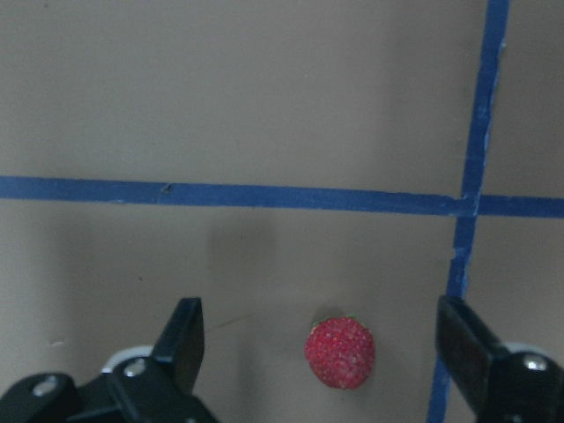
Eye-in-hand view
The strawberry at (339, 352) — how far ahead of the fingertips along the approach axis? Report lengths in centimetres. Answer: 1.4
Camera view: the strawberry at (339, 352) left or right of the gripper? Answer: right
